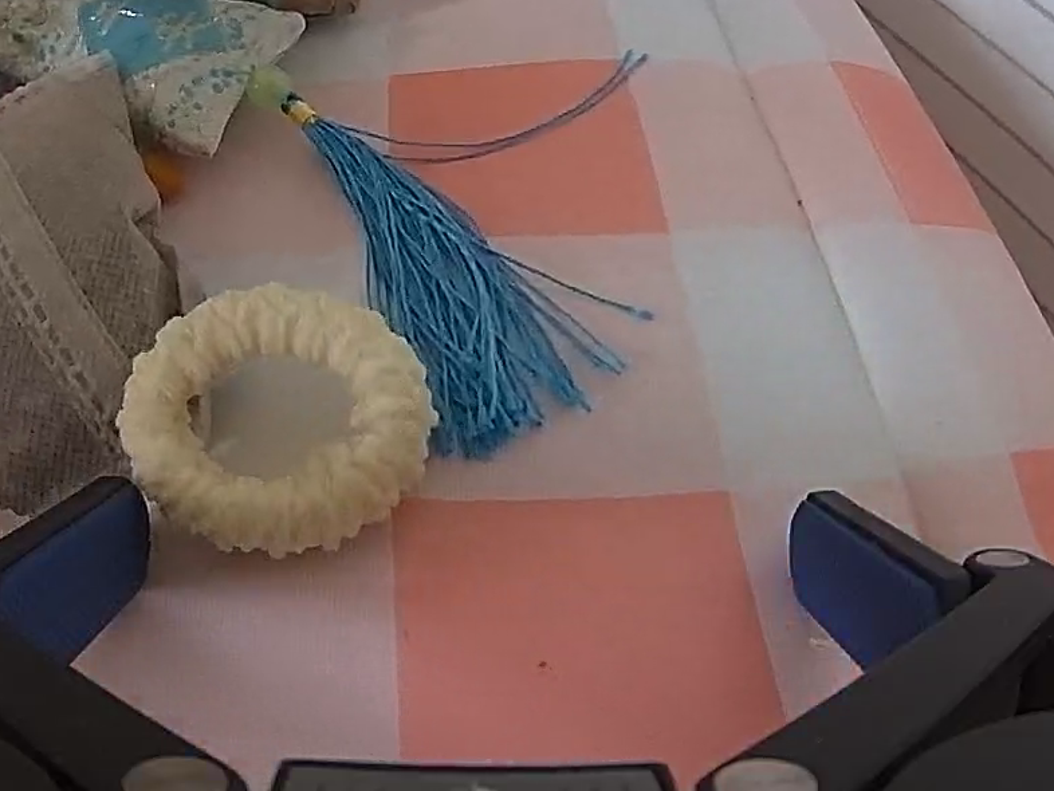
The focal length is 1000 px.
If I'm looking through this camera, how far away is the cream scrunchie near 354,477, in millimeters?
Approximately 144 millimeters.
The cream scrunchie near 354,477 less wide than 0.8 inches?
Nope
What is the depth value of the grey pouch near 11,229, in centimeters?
Its depth is about 16.6 centimeters.
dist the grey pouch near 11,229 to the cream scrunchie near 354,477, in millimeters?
About 78 millimeters apart.
